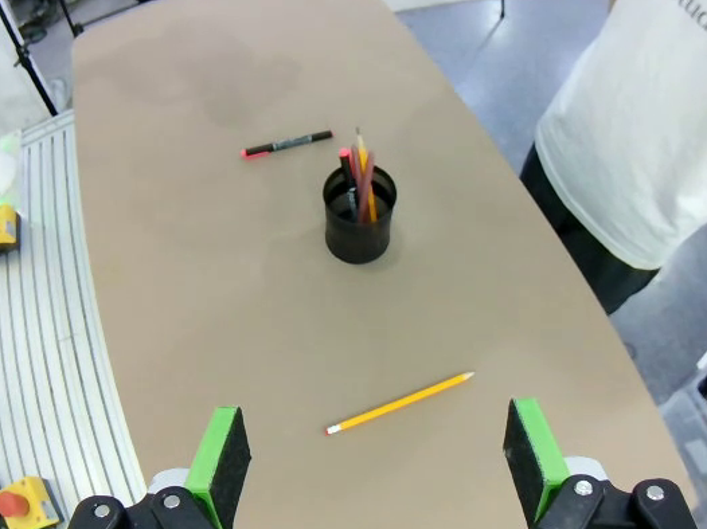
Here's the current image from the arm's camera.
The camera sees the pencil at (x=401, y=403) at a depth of 524 millimeters.
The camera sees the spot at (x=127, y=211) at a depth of 636 millimeters.
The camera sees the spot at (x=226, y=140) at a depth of 690 millimeters.
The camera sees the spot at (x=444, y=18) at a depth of 2313 millimeters.
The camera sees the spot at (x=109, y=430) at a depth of 632 millimeters.
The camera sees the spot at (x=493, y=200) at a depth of 651 millimeters.
